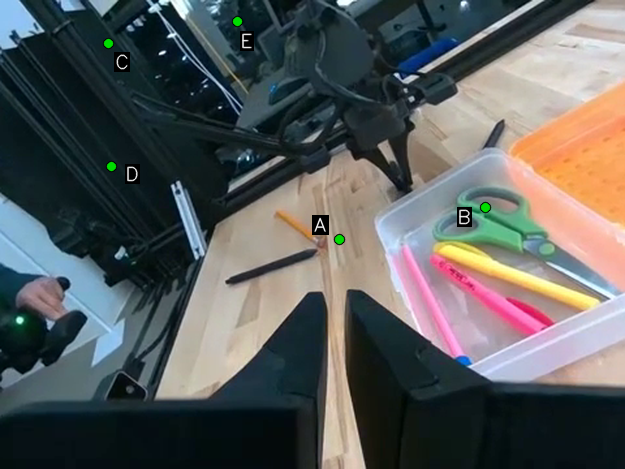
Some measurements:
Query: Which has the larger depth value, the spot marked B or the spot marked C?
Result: The spot marked C
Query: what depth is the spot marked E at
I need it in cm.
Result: 345.4 cm
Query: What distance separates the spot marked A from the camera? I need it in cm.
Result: 50.8 cm
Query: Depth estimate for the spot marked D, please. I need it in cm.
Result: 286.6 cm
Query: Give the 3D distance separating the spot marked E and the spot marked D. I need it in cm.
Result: 161.4 cm
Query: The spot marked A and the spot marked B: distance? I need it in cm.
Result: 18.1 cm
